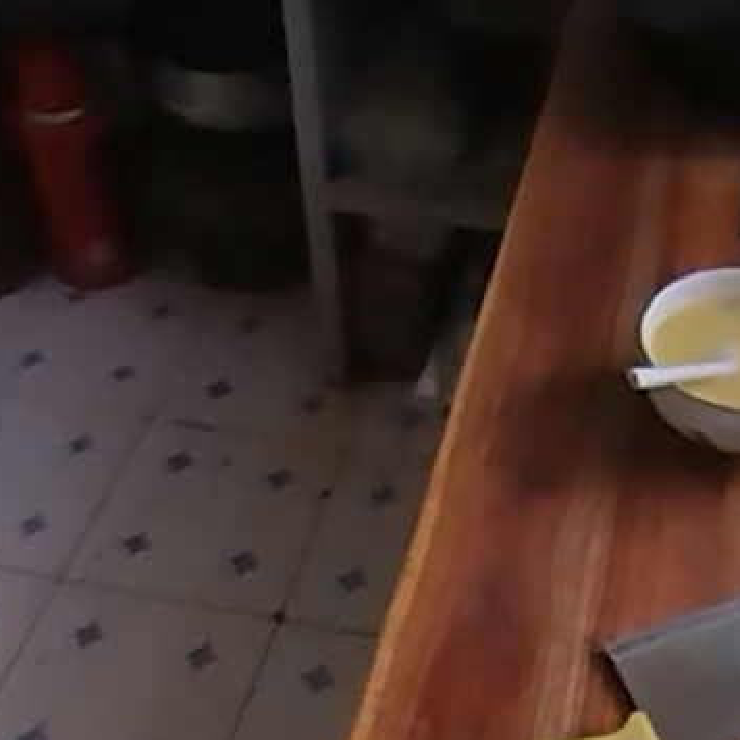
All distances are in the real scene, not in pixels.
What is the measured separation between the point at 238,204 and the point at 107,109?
0.808 ft

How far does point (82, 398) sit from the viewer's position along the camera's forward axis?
194.2 cm

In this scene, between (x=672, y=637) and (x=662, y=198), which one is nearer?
(x=672, y=637)

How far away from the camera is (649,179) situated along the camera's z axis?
1.01m

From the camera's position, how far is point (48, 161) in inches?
78.17

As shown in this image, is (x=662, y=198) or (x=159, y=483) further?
(x=159, y=483)

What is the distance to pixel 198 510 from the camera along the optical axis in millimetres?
1777

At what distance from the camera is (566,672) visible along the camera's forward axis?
66.6 cm

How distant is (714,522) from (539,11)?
0.91 m

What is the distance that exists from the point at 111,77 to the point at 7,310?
446 millimetres

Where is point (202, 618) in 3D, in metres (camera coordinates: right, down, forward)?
(-0.216, 0.324, 1.638)

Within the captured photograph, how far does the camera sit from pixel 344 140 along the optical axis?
69.02 inches

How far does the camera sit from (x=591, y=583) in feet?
2.31

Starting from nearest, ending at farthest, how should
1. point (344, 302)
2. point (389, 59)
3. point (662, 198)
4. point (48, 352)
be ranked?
1. point (662, 198)
2. point (389, 59)
3. point (344, 302)
4. point (48, 352)

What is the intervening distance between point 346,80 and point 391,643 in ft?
3.78

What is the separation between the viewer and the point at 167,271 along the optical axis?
202.3 centimetres

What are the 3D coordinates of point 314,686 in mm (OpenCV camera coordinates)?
(-67, 396, 1549)

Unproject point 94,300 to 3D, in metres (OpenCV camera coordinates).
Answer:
(-0.446, -0.114, 2.071)

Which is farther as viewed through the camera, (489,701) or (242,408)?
(242,408)

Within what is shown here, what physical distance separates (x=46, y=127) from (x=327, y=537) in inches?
30.69

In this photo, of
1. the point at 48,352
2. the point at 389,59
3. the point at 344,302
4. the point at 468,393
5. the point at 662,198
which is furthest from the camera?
the point at 48,352

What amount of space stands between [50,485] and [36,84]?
23.69 inches

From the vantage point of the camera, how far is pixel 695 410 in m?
0.71
